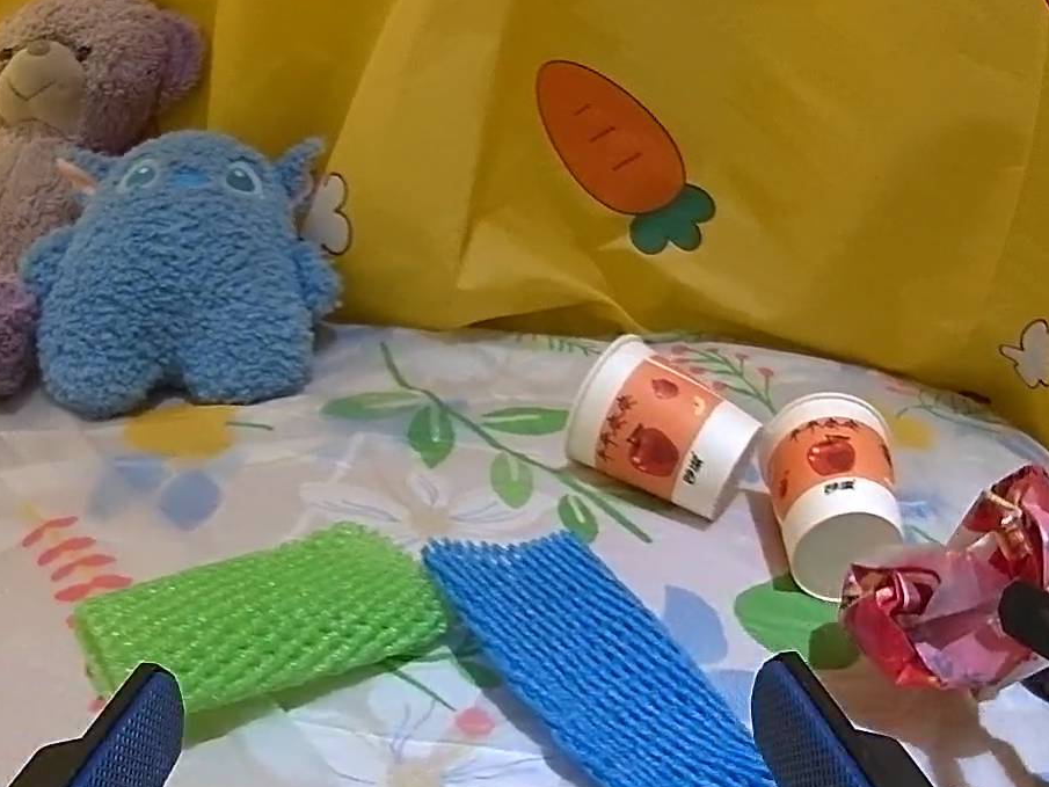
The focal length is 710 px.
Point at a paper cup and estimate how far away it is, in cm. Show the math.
Location: (647, 423)
Edges: (580, 388), (742, 463)
Size in the image = √((742 − 580)² + (463 − 388)²) = 179 px
Physical size ≈ 8.3 cm
Depth = focal length × physical size / size in the image = 710 × 8.3 / 179 = 32.9 cm
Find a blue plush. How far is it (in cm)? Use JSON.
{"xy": [183, 277], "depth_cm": 36.5}
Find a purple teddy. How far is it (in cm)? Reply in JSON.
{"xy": [80, 73], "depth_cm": 39.8}
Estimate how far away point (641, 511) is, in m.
0.334
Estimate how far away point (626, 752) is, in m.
0.197
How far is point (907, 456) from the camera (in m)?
0.386
